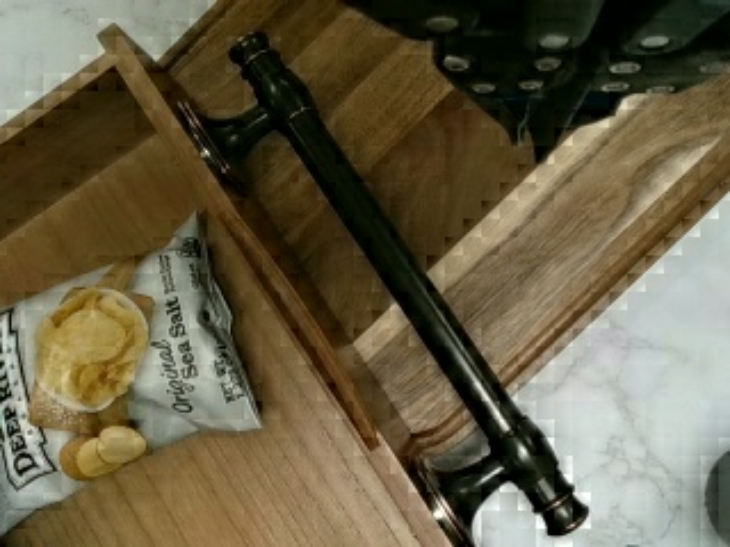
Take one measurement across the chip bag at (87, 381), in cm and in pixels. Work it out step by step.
Real size ≈ 10.8 cm
Edges: (49, 290), (123, 464)
Apparent size = √((123 − 49)² + (464 − 290)²) = 189 px
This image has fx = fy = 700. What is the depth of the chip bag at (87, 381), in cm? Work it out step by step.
Distance = focal length × real size ÷ apparent size = 700 × 10.8 ÷ 189 = 40.0 cm
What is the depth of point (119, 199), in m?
0.44
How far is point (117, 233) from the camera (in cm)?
43.7
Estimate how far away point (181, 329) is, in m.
0.38
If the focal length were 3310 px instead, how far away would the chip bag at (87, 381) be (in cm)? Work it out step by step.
Distance = focal length × real size ÷ apparent size = 3310 × 10.8 ÷ 189 = 189.1 cm
